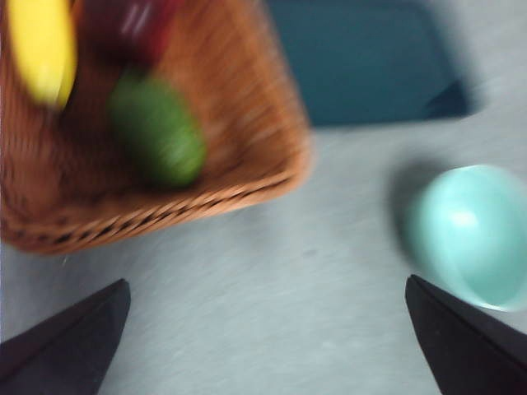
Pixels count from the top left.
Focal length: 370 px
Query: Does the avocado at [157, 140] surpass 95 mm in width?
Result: Nope
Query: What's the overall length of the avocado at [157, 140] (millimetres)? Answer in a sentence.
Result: The real-world length of the avocado at [157, 140] comes to approximately 76 mm.
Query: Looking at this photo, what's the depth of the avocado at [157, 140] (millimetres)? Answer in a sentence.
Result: The image puts the avocado at [157, 140] at a depth of 226 mm.
